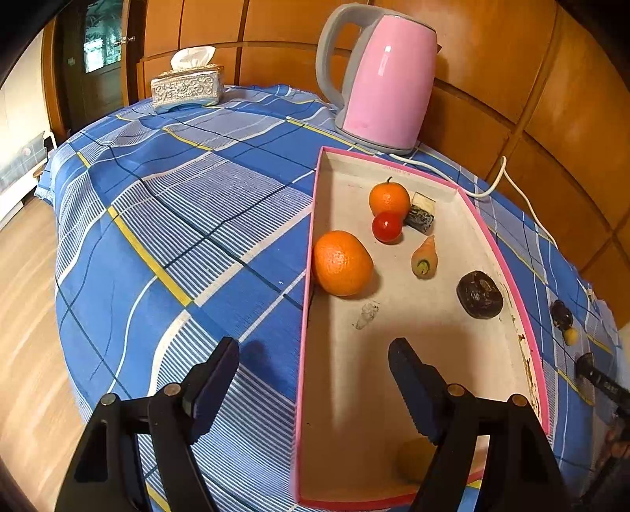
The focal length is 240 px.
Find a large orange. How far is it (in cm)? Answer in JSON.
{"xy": [343, 263], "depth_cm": 13.5}
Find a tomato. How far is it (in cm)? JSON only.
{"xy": [387, 227], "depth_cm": 18.6}
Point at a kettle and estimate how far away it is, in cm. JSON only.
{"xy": [388, 79], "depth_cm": 24.4}
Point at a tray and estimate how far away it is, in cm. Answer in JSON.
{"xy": [394, 166], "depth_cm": 25.1}
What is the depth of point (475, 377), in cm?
13.7
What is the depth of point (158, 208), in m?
0.19
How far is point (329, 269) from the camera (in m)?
0.14
